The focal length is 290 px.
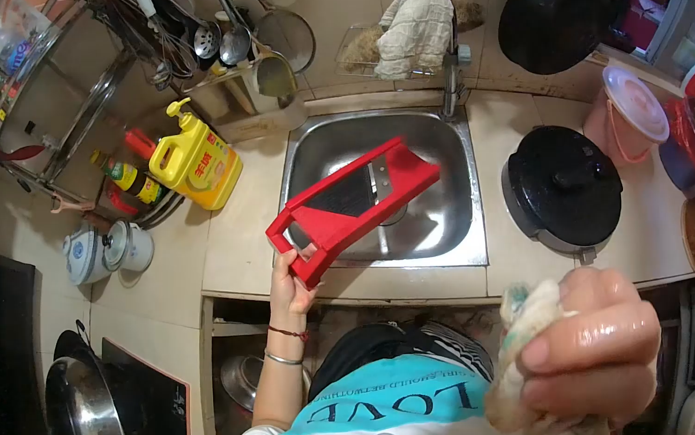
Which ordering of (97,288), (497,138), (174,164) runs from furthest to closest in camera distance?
1. (97,288)
2. (497,138)
3. (174,164)

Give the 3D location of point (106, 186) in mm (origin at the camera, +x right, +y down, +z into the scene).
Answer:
(-666, -103, 574)

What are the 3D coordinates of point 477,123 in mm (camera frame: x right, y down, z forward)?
(285, -213, 561)

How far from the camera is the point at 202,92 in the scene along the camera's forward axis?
0.55 metres

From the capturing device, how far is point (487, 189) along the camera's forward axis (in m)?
0.51

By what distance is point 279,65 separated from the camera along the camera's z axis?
45.7cm

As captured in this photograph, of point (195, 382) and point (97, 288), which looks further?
point (97, 288)

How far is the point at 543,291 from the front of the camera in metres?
0.08

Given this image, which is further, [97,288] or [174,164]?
[97,288]

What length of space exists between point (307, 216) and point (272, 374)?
248mm

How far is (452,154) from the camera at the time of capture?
660 mm

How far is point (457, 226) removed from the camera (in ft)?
2.04

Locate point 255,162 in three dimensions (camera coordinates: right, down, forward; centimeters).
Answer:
(-22.3, -13.6, 65.7)

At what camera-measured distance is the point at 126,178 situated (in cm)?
53.1

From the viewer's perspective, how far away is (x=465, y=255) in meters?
0.48

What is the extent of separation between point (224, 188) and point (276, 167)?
131 millimetres

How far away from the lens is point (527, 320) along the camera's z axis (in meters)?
0.07

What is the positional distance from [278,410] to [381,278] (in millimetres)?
291

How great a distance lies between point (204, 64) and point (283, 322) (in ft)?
1.62

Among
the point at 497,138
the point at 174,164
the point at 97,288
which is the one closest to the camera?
the point at 174,164

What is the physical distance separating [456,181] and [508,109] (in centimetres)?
22.6

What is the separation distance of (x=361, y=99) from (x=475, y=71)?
28.0 cm
